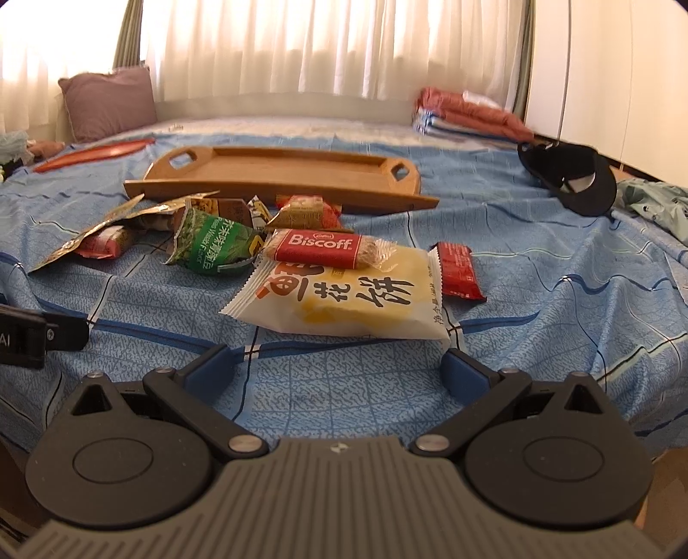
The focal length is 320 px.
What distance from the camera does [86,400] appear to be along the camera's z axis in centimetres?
6.2

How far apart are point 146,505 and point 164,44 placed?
2161 millimetres

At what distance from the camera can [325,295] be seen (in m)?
0.158

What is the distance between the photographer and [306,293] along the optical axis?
159 millimetres

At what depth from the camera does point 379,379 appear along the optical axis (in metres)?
0.141

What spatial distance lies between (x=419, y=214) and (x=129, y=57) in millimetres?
2010

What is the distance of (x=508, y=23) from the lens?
1258mm

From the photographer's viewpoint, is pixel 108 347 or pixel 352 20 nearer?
pixel 108 347

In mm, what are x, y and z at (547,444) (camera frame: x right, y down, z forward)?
(42, 34, 48)

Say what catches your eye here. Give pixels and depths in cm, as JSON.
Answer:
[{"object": "green pea pack", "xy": [213, 245], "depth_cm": 19.8}, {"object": "red Biscoff biscuit", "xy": [320, 250], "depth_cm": 18.6}, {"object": "purple pillow", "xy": [108, 103], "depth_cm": 109.9}, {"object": "black cap", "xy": [567, 176], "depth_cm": 63.3}, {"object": "small red packet", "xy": [458, 269], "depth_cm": 21.2}, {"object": "white-and-yellow cake pack", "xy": [344, 297], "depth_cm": 15.7}]

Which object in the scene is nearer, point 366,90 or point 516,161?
point 516,161

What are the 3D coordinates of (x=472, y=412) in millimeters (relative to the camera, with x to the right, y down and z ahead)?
(31, 32, 66)

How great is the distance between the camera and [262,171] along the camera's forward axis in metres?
0.449

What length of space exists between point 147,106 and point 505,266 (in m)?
1.950

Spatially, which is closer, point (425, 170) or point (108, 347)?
point (108, 347)

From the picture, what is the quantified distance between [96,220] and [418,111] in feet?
5.644

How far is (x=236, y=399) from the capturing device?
0.128 m

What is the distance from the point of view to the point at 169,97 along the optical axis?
1.504 metres
